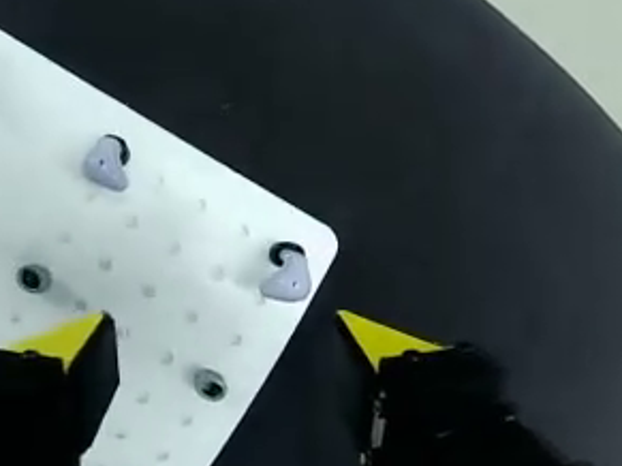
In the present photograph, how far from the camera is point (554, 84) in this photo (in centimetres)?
25.8

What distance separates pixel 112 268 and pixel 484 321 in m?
0.179

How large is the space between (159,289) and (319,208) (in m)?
0.076

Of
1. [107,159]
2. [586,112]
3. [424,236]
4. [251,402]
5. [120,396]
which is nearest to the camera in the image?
[107,159]

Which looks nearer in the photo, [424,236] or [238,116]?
[238,116]

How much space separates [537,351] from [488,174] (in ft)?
0.350

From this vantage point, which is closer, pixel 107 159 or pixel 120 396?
pixel 107 159

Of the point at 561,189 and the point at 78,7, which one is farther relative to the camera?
the point at 561,189

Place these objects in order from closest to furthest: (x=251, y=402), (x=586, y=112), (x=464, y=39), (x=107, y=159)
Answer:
1. (x=107, y=159)
2. (x=251, y=402)
3. (x=464, y=39)
4. (x=586, y=112)

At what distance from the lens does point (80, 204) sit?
162 mm

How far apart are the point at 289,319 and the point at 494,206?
4.93 inches

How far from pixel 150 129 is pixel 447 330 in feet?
0.546

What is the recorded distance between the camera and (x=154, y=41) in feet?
0.593

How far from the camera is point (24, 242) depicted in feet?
0.506

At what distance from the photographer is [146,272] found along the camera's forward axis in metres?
0.169

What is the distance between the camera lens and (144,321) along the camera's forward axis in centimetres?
16.7

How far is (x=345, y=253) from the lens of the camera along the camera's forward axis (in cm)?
20.0

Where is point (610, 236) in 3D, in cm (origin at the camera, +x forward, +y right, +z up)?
(26.3, 20.7, -1.2)

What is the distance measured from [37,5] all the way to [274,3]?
117 mm

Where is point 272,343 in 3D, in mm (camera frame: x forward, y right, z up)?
(182, -15, -45)

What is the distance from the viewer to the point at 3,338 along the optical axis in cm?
14.9

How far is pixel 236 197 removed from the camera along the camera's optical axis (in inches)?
7.14

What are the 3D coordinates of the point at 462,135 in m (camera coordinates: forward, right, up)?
(0.227, 0.081, 0.048)
